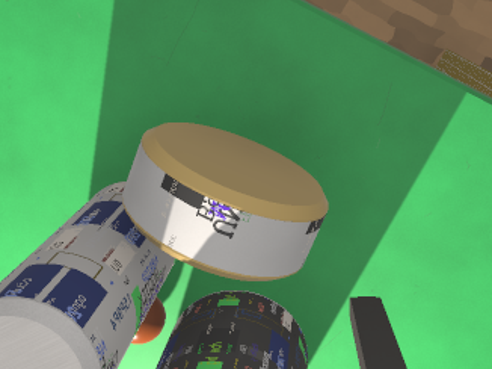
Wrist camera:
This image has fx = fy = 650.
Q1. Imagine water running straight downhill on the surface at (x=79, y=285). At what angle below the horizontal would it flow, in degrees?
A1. 90

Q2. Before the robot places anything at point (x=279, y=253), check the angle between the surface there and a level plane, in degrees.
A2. 42

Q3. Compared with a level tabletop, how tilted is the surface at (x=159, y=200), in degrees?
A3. 32

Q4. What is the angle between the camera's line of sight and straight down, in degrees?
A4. 19

